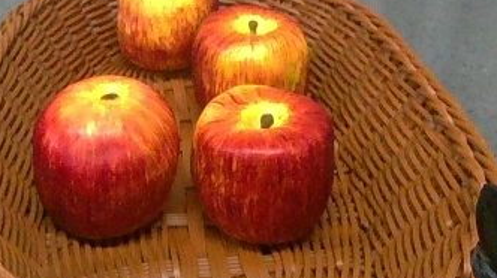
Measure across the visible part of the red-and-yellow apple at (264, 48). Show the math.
True size: about 6.4 cm
Edges: (192, 59), (305, 43)
Apparent size = sqrt((305 - 192)^2 + (59 - 43)^2) = 114 px
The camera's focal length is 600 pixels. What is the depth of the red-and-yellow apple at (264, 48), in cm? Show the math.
Distance from the camera = focal length * true size / apparent size = 600 * 6.4 / 114 = 33.7 cm
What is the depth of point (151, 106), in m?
0.27
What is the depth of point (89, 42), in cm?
42.3
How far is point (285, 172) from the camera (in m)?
0.25
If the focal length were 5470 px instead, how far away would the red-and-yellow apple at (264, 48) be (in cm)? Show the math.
Distance from the camera = focal length * true size / apparent size = 5470 * 6.4 / 114 = 307.1 cm
